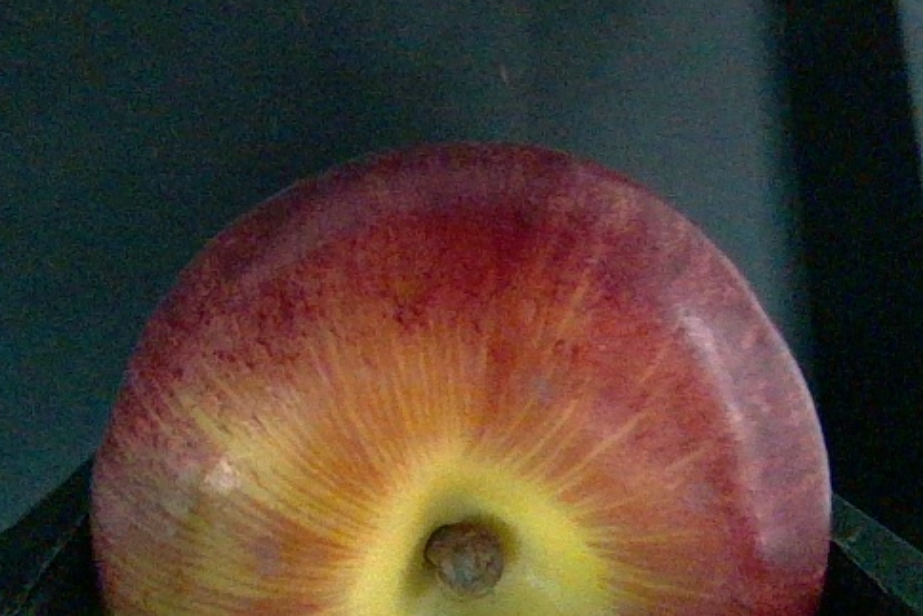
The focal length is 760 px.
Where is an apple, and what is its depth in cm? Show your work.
Pixel: (462, 454)
Edges: (103, 441), (822, 441)
Span in pixels = 822 - 103 = 719 px
Physical span ≈ 6.6 cm
Depth = focal length * physical span / span in pixels = 760 * 6.6 / 719 = 7.0 cm
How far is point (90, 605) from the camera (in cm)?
7.6
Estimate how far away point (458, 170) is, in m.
0.068
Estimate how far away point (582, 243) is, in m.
0.064
